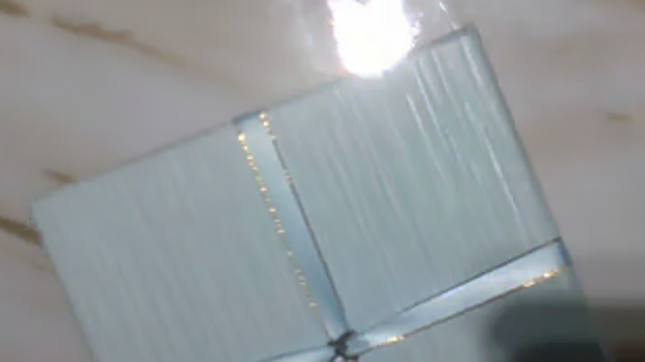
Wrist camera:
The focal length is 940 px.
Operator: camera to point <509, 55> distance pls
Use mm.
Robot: 361 millimetres
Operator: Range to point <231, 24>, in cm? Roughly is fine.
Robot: 37 centimetres
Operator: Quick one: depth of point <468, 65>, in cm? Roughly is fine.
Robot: 29 centimetres
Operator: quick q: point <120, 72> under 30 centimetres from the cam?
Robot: nope
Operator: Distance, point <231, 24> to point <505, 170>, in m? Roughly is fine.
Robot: 0.14 metres
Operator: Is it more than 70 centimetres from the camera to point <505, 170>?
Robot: nope
